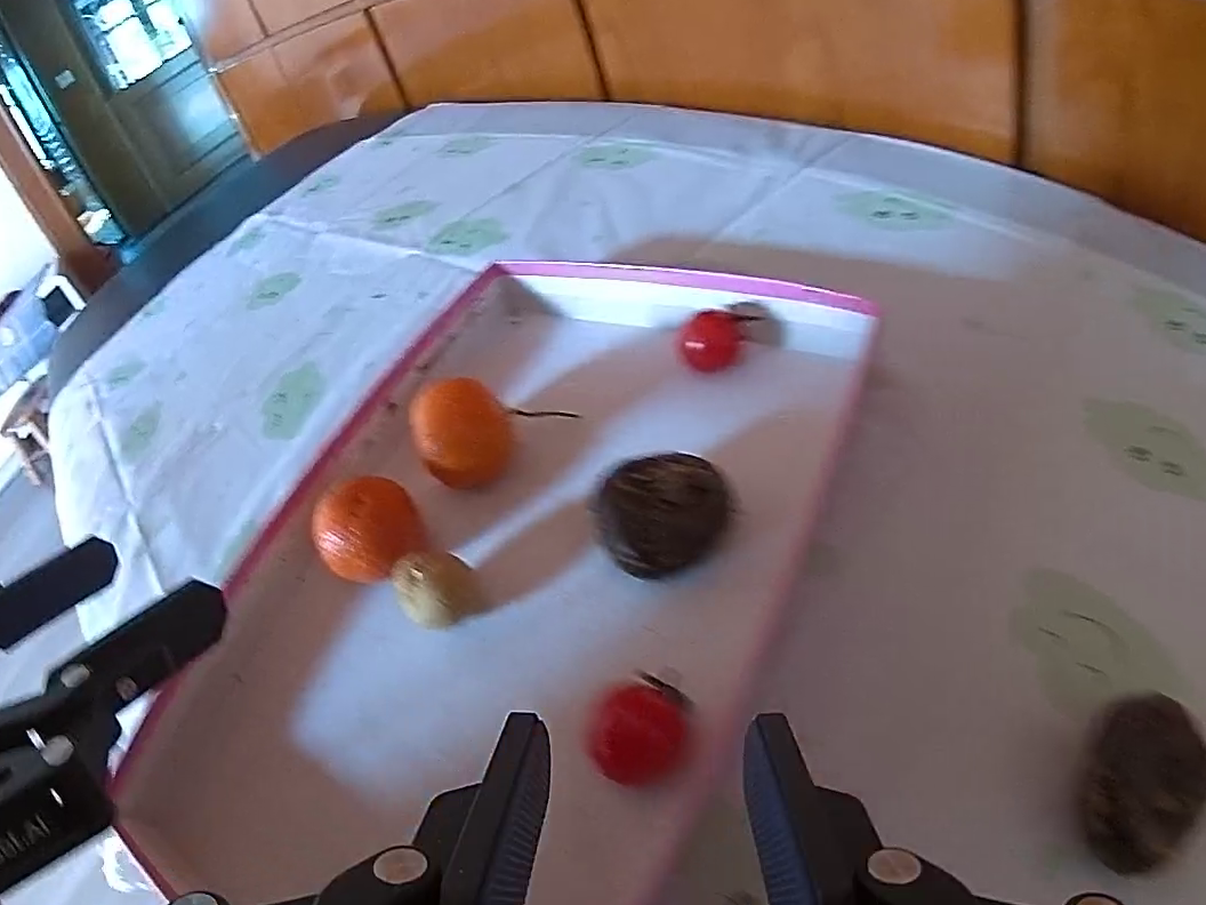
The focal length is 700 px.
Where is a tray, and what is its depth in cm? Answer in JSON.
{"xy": [302, 750], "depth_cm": 21.6}
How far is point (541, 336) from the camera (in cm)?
31.7
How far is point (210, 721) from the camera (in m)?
0.228
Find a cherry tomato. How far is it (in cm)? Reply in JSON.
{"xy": [637, 729], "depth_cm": 17.7}
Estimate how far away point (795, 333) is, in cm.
26.9
